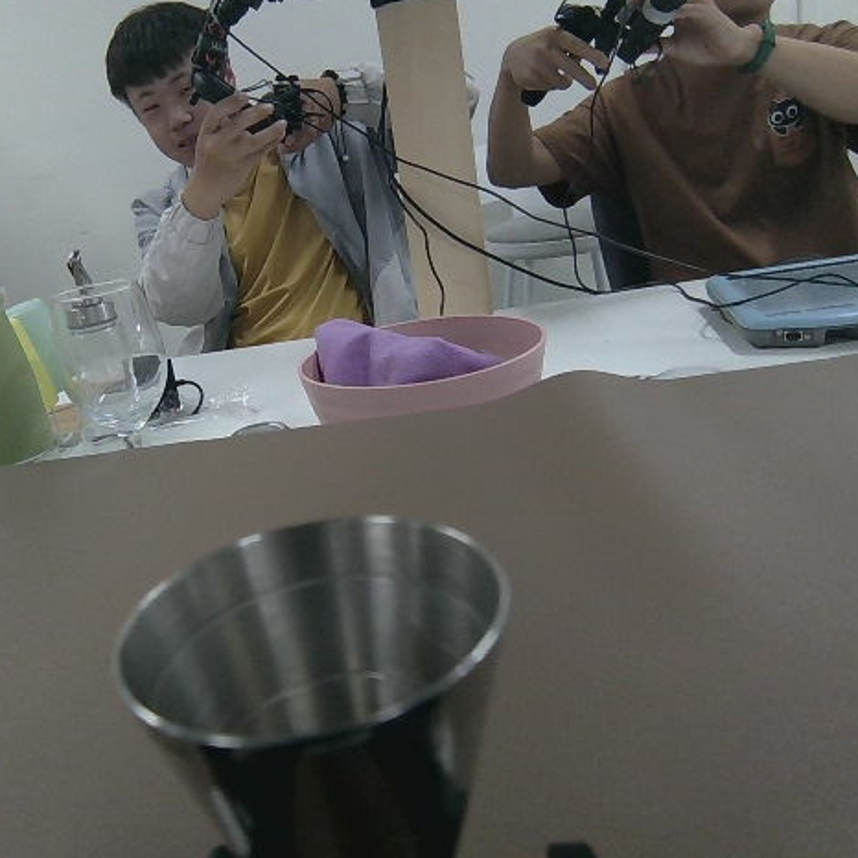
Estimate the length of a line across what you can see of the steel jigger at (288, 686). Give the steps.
Actual size ~ 4.2 cm
Edge pixels: (122, 686), (490, 686)
Size in pixels = 490 - 122 = 368 px
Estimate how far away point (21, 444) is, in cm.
62.1
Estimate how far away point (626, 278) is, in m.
1.61
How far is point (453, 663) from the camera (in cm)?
11.6
